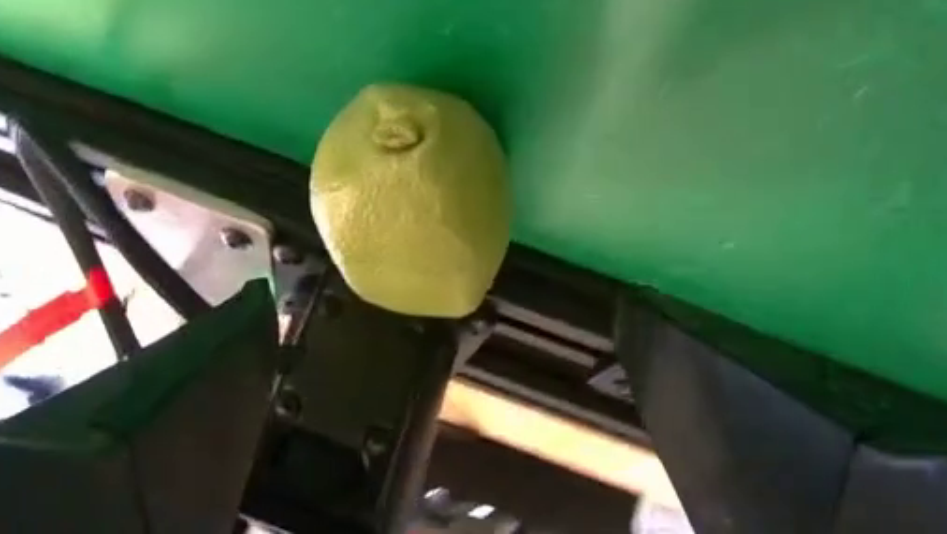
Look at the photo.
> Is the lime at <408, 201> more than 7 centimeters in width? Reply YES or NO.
NO.
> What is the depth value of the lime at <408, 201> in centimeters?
Close to 12 centimeters.
